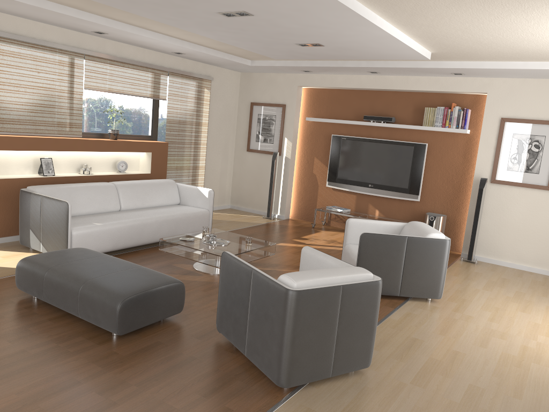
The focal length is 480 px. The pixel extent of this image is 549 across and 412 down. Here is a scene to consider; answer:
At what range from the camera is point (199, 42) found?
6.28 metres

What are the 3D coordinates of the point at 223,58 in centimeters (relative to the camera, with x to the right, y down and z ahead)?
(-75, -218, 701)

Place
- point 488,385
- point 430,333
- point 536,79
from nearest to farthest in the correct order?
1. point 488,385
2. point 430,333
3. point 536,79

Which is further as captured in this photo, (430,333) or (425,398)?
(430,333)

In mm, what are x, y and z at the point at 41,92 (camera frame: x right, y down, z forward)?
(-2737, -1339, 5586)

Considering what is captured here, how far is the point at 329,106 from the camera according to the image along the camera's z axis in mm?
8023

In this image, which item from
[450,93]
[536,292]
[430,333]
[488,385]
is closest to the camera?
[488,385]

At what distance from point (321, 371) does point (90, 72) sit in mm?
4933

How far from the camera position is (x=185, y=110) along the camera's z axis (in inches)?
300

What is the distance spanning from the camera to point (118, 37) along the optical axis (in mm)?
6035

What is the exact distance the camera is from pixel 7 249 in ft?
16.9

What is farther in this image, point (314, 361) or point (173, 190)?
point (173, 190)

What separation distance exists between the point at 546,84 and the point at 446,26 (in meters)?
2.71

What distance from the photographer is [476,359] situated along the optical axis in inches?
140

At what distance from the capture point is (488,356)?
364 centimetres

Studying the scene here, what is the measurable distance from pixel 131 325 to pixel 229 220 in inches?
179

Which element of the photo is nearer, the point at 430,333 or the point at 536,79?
the point at 430,333

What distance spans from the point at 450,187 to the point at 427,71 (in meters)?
1.78

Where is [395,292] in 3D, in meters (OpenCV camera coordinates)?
(1.20, 0.85, 4.68)

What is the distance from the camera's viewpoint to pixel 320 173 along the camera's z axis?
27.0 feet

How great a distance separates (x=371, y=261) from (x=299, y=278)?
1958 mm

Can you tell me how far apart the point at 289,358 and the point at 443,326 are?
1955 mm

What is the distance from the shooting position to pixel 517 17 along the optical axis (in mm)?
3721
